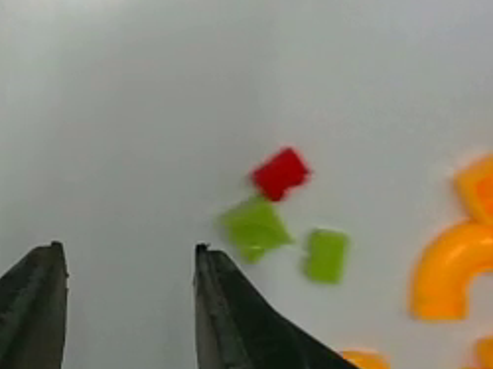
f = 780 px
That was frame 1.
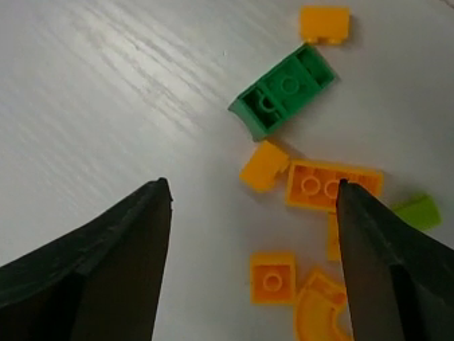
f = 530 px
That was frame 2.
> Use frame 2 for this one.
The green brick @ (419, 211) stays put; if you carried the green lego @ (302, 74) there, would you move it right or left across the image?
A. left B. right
B
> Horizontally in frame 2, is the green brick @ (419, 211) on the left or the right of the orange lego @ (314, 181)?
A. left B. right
B
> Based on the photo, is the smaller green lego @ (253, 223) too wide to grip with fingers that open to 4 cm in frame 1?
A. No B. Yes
A
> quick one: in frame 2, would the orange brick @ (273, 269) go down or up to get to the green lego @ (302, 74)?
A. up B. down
A
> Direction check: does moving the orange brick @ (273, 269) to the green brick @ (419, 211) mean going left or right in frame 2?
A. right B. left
A
